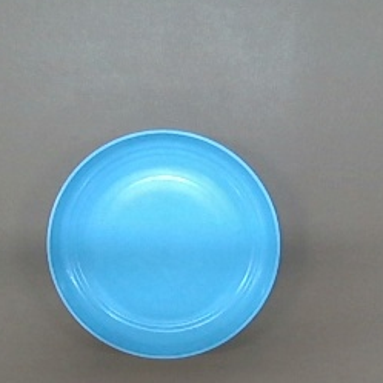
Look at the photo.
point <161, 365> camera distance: 21 in.
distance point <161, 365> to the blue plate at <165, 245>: 5 in.
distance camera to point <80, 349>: 21 in.
